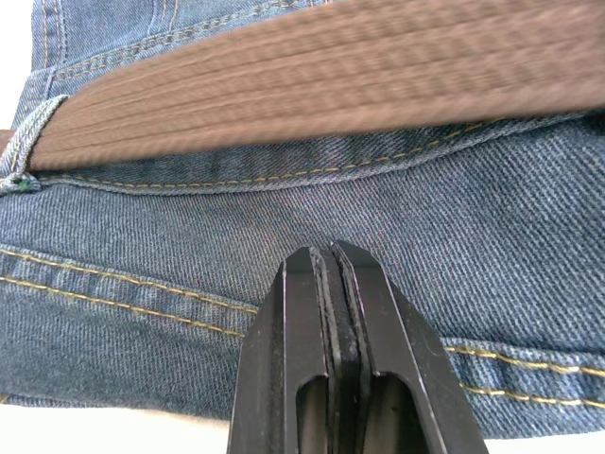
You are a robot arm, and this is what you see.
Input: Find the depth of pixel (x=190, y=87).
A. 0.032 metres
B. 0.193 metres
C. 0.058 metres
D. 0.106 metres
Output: D
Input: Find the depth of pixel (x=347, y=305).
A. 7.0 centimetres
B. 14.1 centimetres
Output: A
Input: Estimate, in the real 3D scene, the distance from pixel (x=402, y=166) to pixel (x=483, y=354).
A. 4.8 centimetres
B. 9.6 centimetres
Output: A
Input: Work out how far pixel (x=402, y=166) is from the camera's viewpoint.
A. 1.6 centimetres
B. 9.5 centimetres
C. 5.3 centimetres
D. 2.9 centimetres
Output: B
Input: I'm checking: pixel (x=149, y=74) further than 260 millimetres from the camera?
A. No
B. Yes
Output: A
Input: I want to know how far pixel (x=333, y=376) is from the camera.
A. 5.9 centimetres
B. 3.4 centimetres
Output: A
